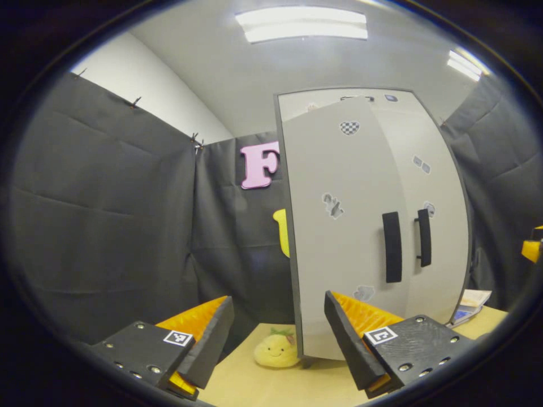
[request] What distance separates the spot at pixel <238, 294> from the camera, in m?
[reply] 0.879 m
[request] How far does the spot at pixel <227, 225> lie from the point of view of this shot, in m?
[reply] 1.006 m
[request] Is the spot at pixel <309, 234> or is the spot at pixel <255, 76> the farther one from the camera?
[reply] the spot at pixel <255, 76>
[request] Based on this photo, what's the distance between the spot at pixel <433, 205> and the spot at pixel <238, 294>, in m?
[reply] 0.993 m
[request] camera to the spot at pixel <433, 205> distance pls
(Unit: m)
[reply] 0.311 m
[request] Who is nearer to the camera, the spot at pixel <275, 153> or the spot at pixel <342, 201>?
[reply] the spot at pixel <342, 201>
